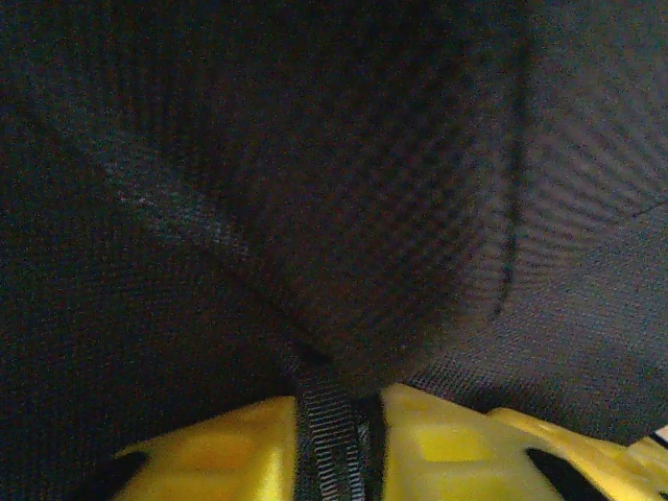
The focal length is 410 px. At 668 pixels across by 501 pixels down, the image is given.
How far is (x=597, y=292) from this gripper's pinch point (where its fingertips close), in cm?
6.6

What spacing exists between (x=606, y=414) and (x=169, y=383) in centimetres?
10.5

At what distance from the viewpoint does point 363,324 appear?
0.085 metres

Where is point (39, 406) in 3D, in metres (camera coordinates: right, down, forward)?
(-0.056, 0.030, 0.079)

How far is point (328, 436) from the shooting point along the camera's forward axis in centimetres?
8.7

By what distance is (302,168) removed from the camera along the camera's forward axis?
0.068 meters

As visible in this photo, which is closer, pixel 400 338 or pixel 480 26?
pixel 480 26

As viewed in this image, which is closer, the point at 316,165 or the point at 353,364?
the point at 316,165

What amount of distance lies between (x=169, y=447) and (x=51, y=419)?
0.104 feet

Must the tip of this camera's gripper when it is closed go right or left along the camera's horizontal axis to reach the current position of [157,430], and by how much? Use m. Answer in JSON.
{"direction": "left", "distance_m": 0.037}

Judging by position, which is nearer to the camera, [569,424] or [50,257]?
[50,257]

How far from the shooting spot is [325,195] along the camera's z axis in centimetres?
7.0

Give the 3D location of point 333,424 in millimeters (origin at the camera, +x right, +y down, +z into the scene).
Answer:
(1, 37, 87)

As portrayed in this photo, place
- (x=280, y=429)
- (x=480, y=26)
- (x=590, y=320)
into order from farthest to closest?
(x=590, y=320) → (x=280, y=429) → (x=480, y=26)

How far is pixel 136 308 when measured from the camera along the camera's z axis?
8.3 centimetres

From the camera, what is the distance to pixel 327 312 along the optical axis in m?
0.085

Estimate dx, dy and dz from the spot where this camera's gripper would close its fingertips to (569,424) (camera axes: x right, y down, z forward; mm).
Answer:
(59, 8, 7)

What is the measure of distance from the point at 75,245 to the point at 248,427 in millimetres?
47

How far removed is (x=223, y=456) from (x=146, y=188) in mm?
49

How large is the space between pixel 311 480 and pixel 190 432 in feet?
0.100

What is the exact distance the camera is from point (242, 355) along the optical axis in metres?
0.088

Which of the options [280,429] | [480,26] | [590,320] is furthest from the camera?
[590,320]

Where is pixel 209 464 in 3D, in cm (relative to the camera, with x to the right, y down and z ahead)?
(-1.9, 3.4, 6.5)

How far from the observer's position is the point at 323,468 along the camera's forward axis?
0.086 m

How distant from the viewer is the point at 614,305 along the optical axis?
9.6 centimetres
